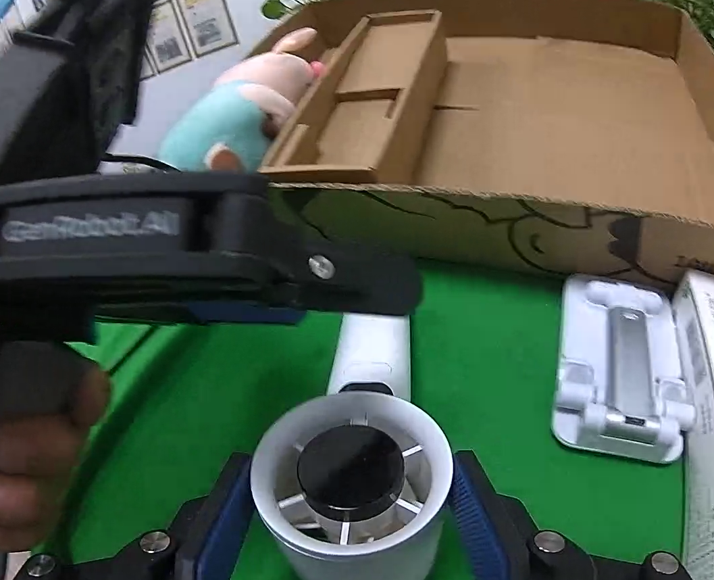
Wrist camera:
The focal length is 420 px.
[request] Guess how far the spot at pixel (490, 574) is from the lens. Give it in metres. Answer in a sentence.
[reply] Measured from the camera, the spot at pixel (490, 574) is 0.070 m away.
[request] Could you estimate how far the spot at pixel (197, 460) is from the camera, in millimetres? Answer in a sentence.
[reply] The spot at pixel (197, 460) has a depth from the camera of 181 mm.
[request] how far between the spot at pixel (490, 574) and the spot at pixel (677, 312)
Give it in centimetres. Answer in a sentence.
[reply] From the spot at pixel (490, 574) to the spot at pixel (677, 312) it is 17.7 cm.
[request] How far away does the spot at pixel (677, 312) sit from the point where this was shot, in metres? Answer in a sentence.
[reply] The spot at pixel (677, 312) has a depth from the camera of 0.168 m.
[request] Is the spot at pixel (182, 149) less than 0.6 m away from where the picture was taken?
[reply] Yes
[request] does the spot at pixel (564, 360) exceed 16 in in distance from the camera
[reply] No
